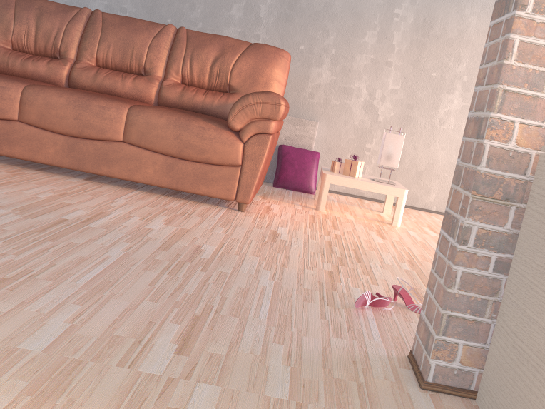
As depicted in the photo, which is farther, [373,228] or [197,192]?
[373,228]

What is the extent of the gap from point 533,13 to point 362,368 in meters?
0.90

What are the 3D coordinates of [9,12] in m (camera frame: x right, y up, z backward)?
(-1.64, 1.19, -4.04)

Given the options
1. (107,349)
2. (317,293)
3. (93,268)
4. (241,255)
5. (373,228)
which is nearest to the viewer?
(107,349)

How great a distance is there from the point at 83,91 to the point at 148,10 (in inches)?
68.2

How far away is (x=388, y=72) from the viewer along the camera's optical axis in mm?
4938

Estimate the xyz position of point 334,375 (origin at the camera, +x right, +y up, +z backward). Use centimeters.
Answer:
(14, -40, -146)

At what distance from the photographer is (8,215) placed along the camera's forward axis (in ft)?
7.80

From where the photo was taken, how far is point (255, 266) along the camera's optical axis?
7.61 feet

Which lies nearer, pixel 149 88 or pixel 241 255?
pixel 241 255

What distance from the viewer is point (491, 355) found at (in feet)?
4.51

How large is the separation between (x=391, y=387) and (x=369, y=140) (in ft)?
12.2

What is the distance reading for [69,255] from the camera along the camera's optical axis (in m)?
2.03

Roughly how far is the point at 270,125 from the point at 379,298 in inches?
58.3

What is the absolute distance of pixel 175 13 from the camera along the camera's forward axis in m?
4.97

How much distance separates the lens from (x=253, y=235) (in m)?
2.87

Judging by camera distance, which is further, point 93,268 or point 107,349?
point 93,268

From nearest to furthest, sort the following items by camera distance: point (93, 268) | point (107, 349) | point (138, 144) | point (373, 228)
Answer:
point (107, 349) < point (93, 268) < point (138, 144) < point (373, 228)

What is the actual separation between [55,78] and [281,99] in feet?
5.02

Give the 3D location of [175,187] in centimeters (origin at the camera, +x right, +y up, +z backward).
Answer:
(-51, 9, -339)

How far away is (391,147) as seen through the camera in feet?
13.4

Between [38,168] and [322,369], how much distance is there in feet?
8.37

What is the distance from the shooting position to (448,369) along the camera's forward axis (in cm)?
147
